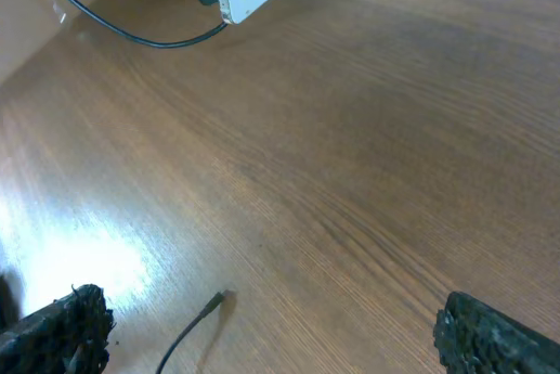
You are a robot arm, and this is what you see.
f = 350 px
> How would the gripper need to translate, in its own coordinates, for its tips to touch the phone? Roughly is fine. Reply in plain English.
The fingertips will meet the phone after a gripper-frame move of 0.02 m left, 0.08 m up and 0.16 m forward.
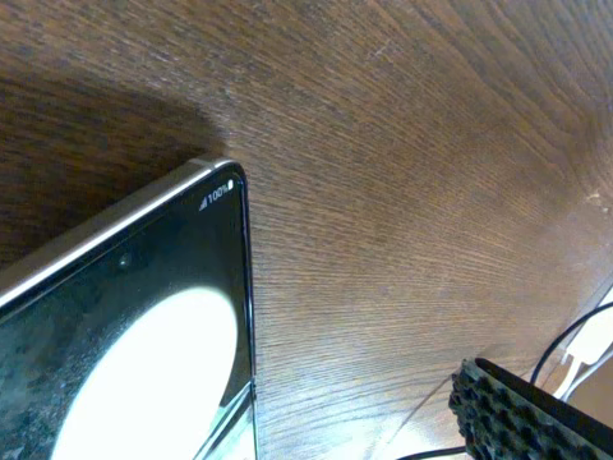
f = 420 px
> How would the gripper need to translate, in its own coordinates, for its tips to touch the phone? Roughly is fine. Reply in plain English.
The fingertips will meet the phone after a gripper-frame move of 0.03 m left, 0.02 m up and 0.02 m back.
